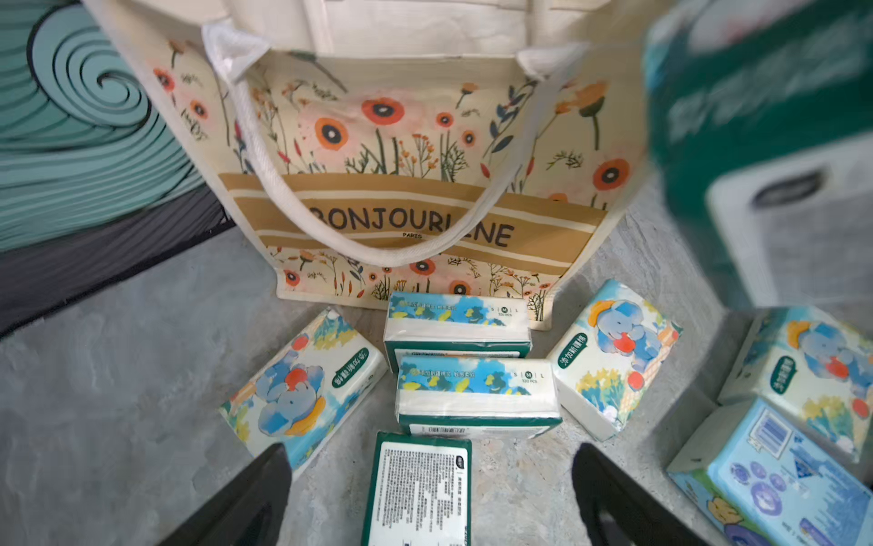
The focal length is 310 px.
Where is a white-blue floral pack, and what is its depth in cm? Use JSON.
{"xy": [298, 399], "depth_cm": 29.7}
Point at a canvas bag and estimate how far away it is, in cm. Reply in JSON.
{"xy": [407, 144], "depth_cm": 24.7}
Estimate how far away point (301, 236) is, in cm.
34.0
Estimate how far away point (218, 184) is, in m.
0.28
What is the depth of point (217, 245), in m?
0.46
